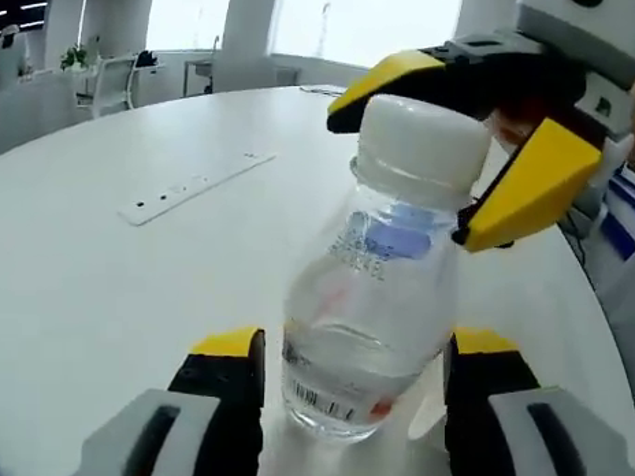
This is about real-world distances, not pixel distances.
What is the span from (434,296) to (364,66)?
263.1 centimetres

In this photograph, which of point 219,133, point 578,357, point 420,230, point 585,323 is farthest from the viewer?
point 219,133

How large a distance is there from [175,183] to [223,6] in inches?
132.26

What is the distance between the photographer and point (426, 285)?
7.0 cm

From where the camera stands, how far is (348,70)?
2.239 metres

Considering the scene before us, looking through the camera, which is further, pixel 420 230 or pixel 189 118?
pixel 189 118

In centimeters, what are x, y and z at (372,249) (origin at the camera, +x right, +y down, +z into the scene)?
(1.3, 0.3, 6.8)

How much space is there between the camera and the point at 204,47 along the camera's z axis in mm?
2720

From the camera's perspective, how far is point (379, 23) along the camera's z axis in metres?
1.940

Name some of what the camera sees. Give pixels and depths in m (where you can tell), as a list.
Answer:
- white power strip (189, 186): 0.366 m
- white cap (422, 145): 0.054 m
- white round table (45, 289)
- clear plastic bottle (367, 302)

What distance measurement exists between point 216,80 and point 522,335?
135.69 inches

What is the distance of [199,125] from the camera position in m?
0.613

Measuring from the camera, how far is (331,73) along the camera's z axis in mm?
2307

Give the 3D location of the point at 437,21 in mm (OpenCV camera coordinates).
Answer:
(946, -1780, 1725)

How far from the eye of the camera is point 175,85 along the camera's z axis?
276.1 centimetres

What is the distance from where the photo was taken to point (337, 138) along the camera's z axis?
2.137 ft

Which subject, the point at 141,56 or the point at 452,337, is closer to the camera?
the point at 452,337

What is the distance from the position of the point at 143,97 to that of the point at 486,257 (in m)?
3.378
